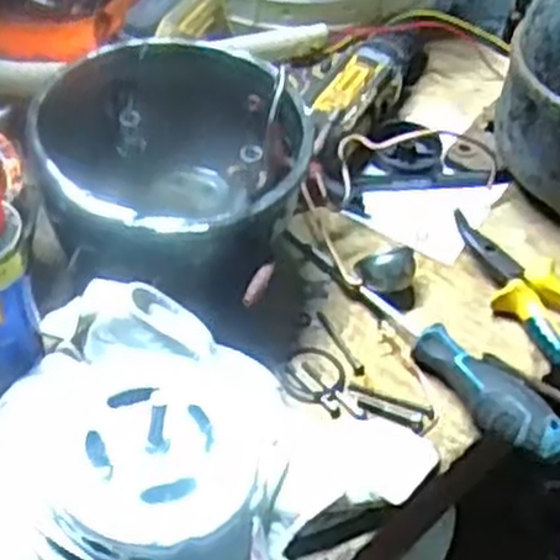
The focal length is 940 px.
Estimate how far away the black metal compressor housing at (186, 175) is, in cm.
64.5
